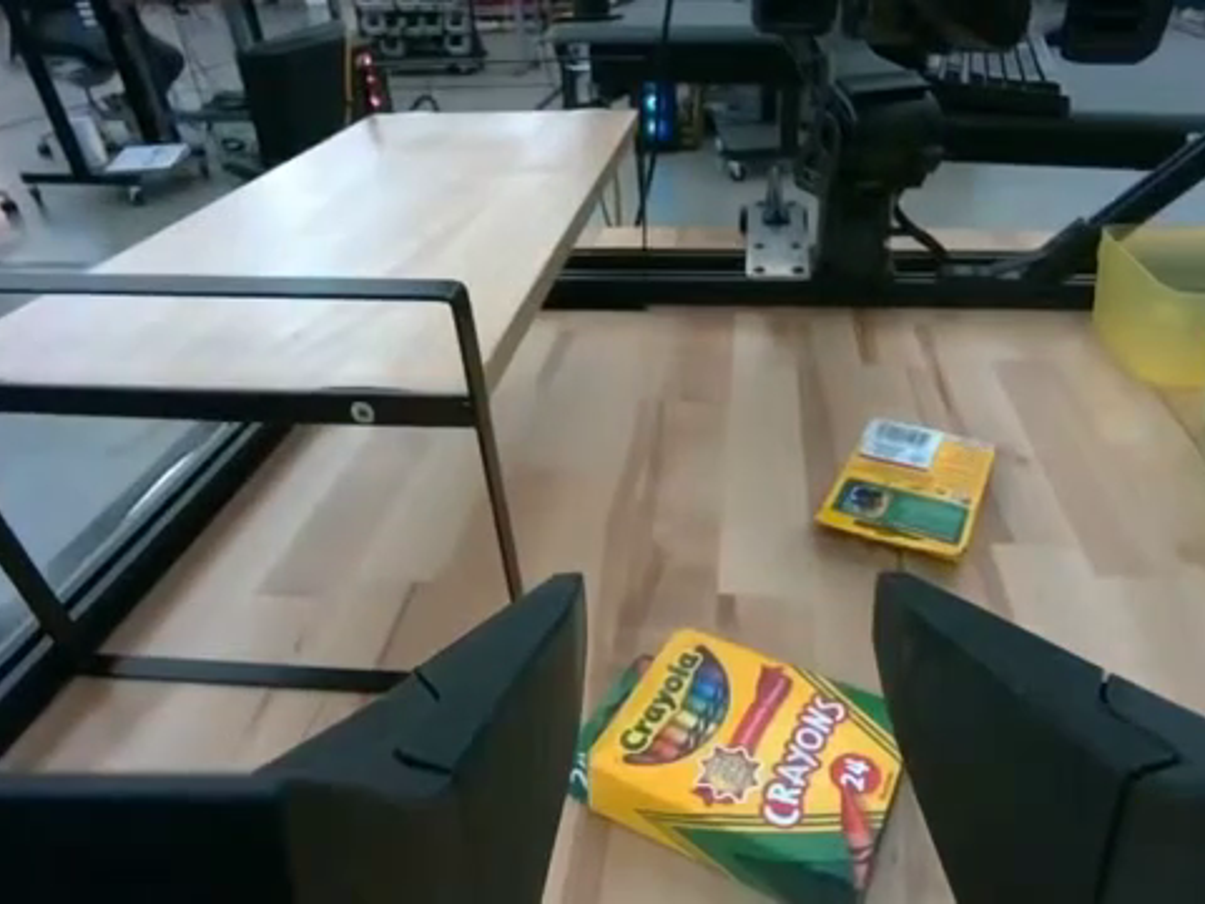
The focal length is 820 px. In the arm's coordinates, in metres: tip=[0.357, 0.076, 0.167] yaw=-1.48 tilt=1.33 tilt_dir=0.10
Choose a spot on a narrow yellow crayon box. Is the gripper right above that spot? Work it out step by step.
Narrow yellow crayon box: at (907, 493)
Where the gripper would land: below the image
Gap right in the image ≈ 0.107 m
Gap up in the image ≈ 0.255 m
Image right, in the arm's axes = (cos(yaw), sin(yaw)) = (cos(-1.48), sin(-1.48)) = (0.091, -0.996)
Image up, in the arm's axes = (-sin(yaw), cos(yaw)) = (0.996, 0.091)
Move = gap right × image right + gap up × image up = 0.107 × (0.091, -0.996) + 0.255 × (0.996, 0.091) = (0.264, -0.083) m
Goal = tip + move = (0.357, 0.076) + (0.264, -0.083) = (0.621, -0.007) m
Length of the move = √(0.264² + (-0.083)²) = 0.277 m
Lined up (within 0.02 m)? 0.277 ≥ 0.02, so no
